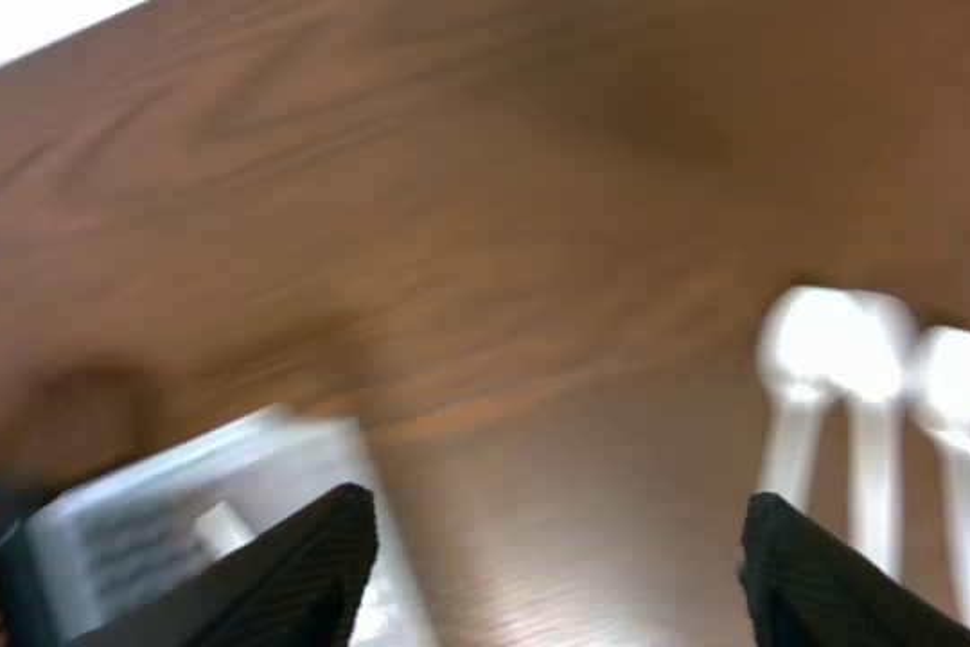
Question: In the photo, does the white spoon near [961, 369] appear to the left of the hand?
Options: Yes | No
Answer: No

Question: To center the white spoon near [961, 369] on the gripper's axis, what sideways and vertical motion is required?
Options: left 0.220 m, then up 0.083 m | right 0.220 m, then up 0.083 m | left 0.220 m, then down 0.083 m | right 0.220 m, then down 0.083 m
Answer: right 0.220 m, then down 0.083 m

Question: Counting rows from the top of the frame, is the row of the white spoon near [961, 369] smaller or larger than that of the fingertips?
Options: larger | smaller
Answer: smaller

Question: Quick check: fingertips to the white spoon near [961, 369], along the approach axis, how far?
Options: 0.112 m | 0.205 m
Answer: 0.205 m

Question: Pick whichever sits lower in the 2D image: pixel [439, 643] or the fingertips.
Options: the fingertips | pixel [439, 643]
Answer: pixel [439, 643]

